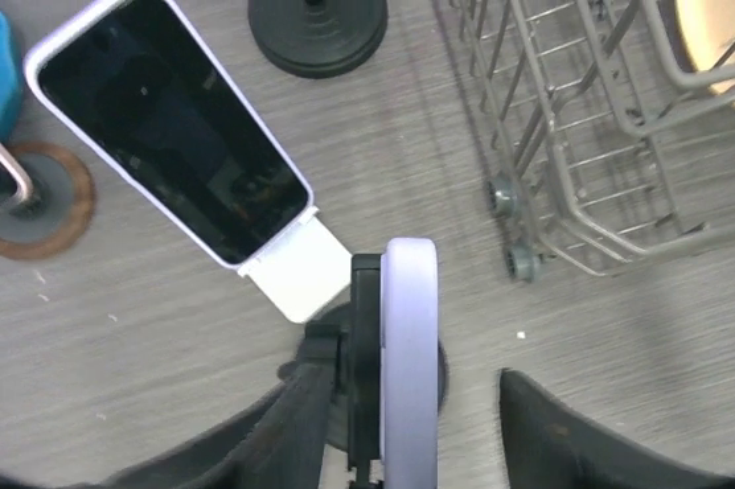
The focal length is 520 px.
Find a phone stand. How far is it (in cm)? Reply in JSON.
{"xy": [312, 38], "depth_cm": 40.2}
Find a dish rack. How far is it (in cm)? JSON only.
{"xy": [629, 164], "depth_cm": 40.9}
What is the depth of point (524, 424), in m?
0.115
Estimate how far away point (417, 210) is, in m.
0.401
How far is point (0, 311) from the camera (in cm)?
38.6
